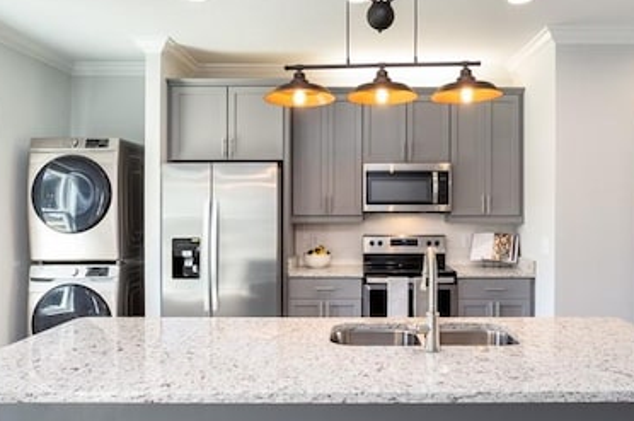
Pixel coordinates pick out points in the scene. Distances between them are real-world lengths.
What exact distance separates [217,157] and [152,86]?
69cm

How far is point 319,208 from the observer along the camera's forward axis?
4.32 m

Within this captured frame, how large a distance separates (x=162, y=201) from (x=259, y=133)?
0.88 m

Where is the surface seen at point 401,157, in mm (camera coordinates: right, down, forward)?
(677, -418, 4269)

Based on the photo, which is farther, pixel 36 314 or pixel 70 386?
pixel 36 314

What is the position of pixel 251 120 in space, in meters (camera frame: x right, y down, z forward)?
(-0.49, -0.69, 4.23)

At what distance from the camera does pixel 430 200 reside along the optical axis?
417 cm

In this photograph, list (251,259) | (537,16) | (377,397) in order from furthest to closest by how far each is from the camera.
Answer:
(251,259) > (537,16) > (377,397)

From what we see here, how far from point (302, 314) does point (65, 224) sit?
179 cm

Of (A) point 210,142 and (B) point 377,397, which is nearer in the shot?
(B) point 377,397

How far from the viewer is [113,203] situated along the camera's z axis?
3957 millimetres

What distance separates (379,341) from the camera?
2131mm

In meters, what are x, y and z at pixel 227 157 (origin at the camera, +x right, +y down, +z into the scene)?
(-0.68, -0.40, 4.24)

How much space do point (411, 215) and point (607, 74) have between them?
5.92ft

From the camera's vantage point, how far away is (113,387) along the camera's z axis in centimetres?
144

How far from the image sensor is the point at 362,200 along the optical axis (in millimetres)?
4278

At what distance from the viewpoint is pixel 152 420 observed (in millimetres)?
1612

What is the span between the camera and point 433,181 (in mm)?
4166

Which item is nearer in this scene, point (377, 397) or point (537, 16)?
point (377, 397)

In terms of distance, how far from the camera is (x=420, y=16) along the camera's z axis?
336 centimetres

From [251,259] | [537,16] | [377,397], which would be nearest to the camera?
[377,397]

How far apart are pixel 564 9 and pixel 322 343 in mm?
2572

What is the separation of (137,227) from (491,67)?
10.3ft
